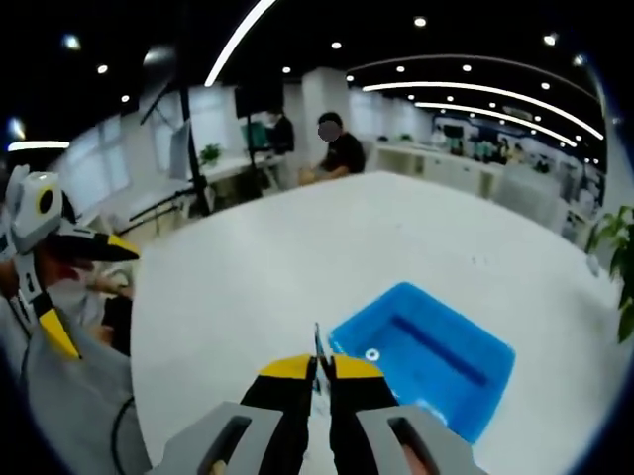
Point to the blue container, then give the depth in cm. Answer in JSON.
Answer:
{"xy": [436, 368], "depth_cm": 18.4}

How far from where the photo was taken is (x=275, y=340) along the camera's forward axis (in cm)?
24.1

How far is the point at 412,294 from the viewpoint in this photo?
22.7 centimetres

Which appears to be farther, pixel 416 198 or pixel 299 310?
pixel 416 198

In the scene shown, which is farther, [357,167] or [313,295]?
[357,167]

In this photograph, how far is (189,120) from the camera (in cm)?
53.3

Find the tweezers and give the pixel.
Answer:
(317, 341)

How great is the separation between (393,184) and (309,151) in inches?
137.21

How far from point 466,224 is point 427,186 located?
37.3cm

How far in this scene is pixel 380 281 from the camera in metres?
0.325

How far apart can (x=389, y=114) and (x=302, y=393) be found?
19.751 feet

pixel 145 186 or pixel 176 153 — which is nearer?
pixel 176 153

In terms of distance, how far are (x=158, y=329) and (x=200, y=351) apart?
0.343ft

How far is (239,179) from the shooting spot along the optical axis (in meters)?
2.240

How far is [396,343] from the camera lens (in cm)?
22.2

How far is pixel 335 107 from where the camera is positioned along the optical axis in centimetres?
321.7

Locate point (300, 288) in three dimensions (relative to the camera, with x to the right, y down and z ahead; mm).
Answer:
(-29, 58, 324)

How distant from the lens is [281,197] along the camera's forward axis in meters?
0.733

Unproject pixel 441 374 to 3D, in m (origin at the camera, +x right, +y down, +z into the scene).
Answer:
(0.136, 0.137, 0.176)
